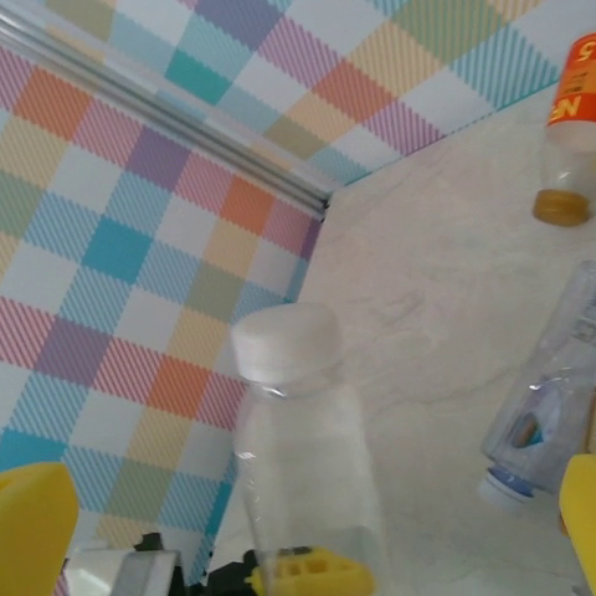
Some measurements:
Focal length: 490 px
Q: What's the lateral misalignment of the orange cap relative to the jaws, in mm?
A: right: 199mm
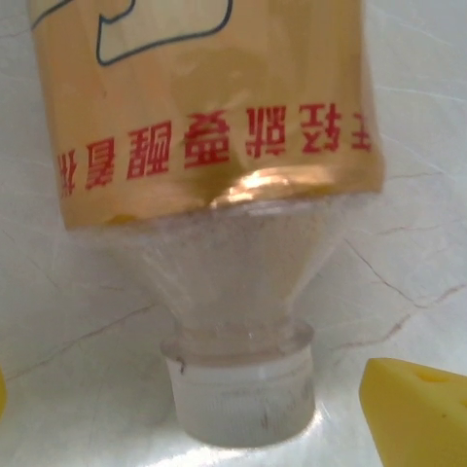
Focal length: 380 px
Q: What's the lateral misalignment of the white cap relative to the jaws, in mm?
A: right: 13mm
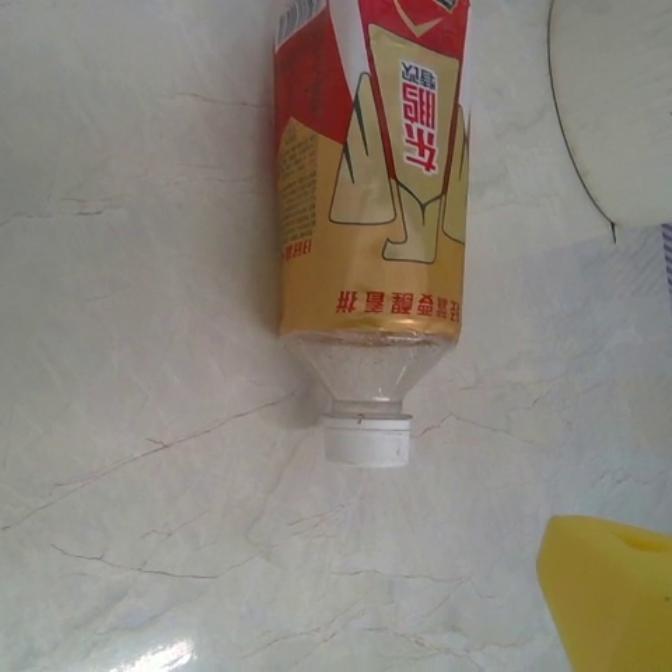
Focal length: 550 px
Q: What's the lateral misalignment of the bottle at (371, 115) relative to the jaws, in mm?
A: right: 36mm
